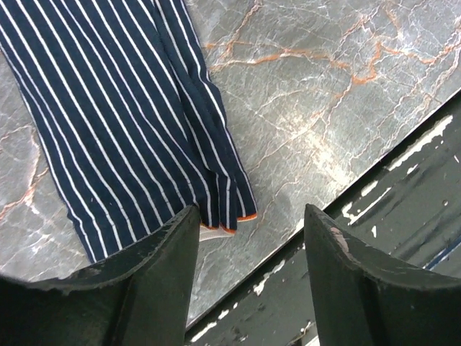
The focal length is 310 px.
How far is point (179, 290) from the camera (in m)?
0.108
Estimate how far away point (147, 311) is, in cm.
7.7
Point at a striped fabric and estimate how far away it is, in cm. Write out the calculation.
Pixel: (121, 95)
Endpoints: (41, 141), (207, 75)
Apparent size = sqrt((207 - 41)^2 + (141 - 75)^2) = 179 px
Real size: about 9.2 cm
Distance = focal length * real size / apparent size = 310 * 9.2 / 179 = 15.9 cm
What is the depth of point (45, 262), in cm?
16.6
